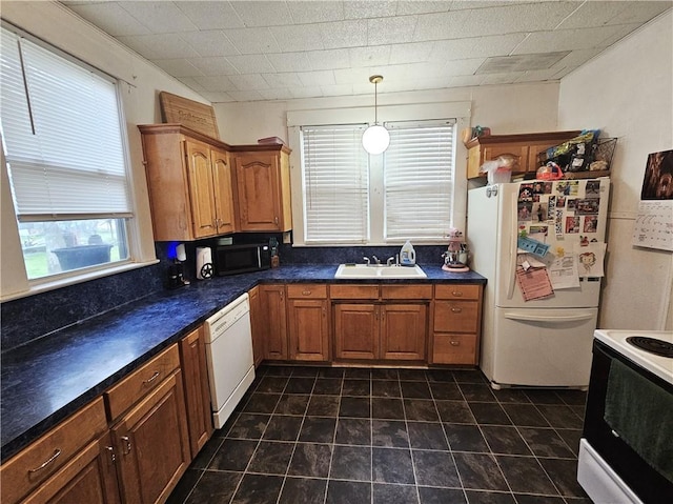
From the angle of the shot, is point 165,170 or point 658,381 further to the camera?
point 165,170

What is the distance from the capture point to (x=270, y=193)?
2.90 meters

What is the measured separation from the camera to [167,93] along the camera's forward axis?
2412 mm

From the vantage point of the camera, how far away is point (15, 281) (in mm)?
1376

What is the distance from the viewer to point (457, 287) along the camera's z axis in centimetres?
255

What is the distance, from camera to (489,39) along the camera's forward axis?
6.57 feet

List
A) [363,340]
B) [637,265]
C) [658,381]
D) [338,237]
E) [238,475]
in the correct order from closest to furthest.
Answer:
[658,381], [238,475], [637,265], [363,340], [338,237]

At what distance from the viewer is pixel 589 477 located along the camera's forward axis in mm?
1463

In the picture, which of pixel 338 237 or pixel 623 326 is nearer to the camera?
pixel 623 326

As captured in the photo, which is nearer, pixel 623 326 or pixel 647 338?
pixel 647 338

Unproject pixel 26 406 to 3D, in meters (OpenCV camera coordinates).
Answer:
(-1.00, 0.50, 0.95)

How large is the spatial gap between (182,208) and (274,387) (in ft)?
5.36

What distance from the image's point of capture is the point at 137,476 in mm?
1266

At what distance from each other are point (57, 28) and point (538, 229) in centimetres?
321

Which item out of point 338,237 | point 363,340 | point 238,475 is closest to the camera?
point 238,475

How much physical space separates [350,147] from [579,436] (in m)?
2.92

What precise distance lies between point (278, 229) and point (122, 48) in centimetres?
172

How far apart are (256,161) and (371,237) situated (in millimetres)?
1407

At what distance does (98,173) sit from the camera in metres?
1.85

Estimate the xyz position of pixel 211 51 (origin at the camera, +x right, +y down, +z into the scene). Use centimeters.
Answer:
(-89, -143, 209)

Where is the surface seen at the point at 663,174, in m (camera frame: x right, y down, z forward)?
(1.98, -0.47, 1.79)

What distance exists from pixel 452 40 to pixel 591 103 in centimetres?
135

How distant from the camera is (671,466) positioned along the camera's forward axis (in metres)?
1.06
